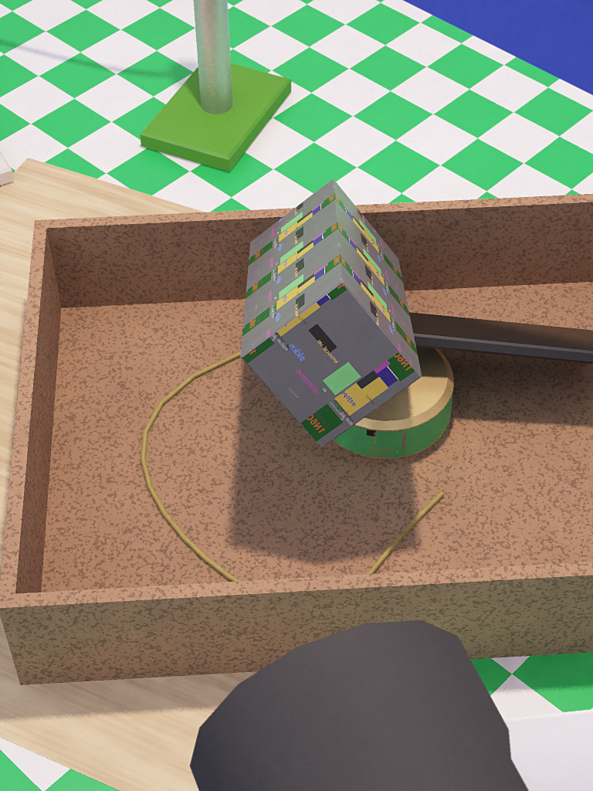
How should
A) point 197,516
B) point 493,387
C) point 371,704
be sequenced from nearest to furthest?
1. point 371,704
2. point 197,516
3. point 493,387

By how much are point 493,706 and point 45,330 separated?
0.567 meters

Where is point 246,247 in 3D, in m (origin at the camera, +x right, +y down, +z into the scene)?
(-0.033, -0.098, 0.959)

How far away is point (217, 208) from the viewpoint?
1.062 m

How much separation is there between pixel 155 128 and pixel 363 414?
0.409 metres

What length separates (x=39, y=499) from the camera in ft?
2.778

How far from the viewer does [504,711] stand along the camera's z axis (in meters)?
0.782

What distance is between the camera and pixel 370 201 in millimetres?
1066

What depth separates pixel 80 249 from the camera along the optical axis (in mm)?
952

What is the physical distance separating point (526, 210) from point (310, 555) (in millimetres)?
276

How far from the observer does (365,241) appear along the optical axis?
2.907 ft

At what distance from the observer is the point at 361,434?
87.9cm

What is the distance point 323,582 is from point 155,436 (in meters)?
0.204

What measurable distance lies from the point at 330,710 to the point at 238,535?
0.487 m

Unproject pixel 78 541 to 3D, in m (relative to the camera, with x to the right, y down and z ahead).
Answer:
(-0.129, 0.086, 0.858)

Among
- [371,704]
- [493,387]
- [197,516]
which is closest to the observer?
[371,704]

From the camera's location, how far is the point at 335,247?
807 millimetres

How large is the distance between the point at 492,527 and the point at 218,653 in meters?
0.186

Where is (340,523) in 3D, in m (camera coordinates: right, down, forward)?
(0.026, 0.076, 0.864)

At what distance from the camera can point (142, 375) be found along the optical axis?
947mm

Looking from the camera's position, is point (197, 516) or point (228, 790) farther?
point (197, 516)

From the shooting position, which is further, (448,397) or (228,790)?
(448,397)

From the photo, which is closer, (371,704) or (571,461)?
(371,704)
